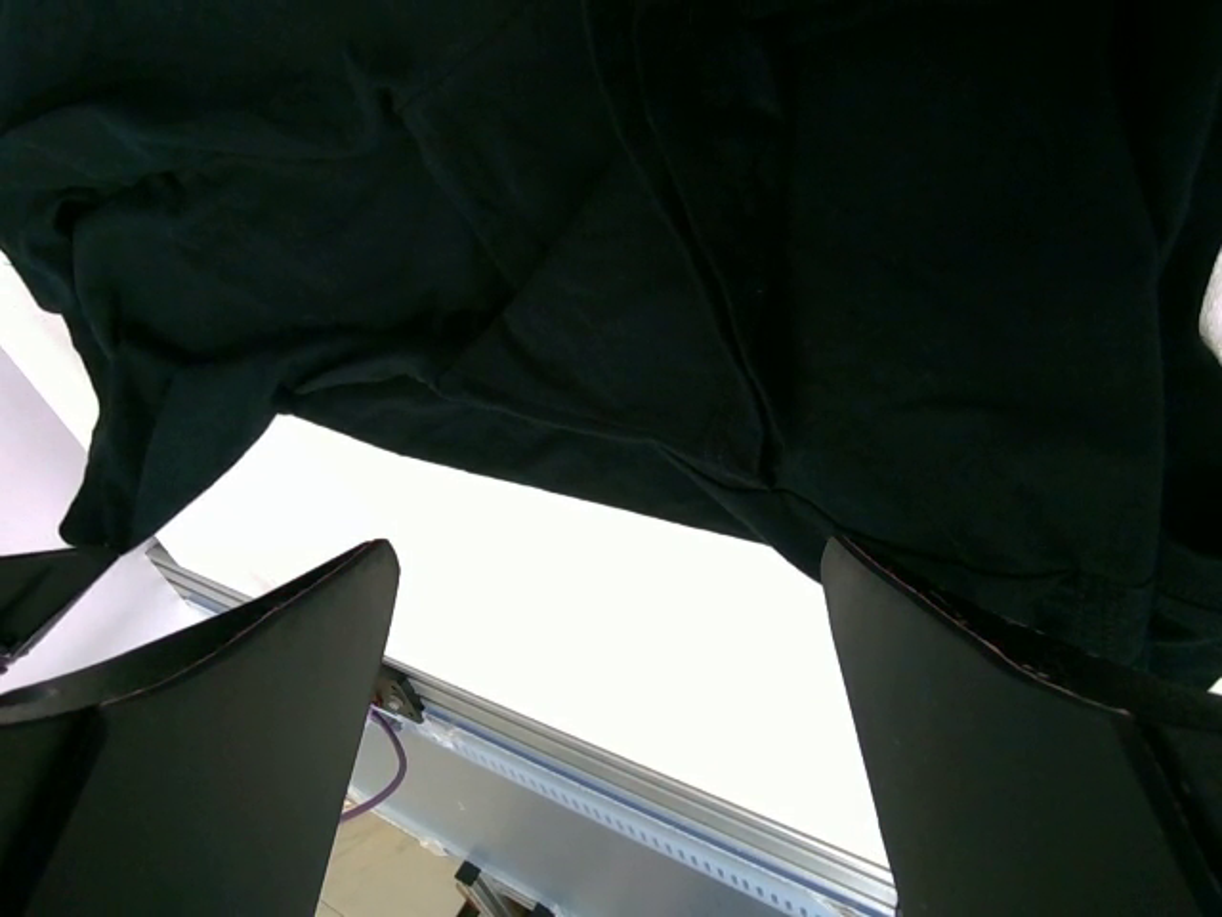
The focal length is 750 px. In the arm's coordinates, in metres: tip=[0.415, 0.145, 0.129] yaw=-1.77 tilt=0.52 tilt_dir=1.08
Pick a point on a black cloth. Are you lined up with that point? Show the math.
Black cloth: pixel (787, 276)
Where the gripper would land: (736, 379)
Error right in the image ≈ 0.003 m
Error up in the image ≈ 0.020 m
Image right, in the arm's axes = (cos(yaw), sin(yaw)) = (cos(-1.77), sin(-1.77)) = (-0.198, -0.980)
Image up, in the arm's axes = (-sin(yaw), cos(yaw)) = (0.980, -0.198)
Move = error right * image right + error up * image up = 0.003 * (-0.198, -0.980) + 0.020 * (0.980, -0.198) = (0.019, -0.007) m
Goal = tip + move = (0.415, 0.145) + (0.019, -0.007) = (0.434, 0.138) m
Length of the move = sqrt(0.019^2 + (-0.007)^2) = 0.02025 m
Lined up (within 0.02 m)? 0.02025 >= 0.02, so no
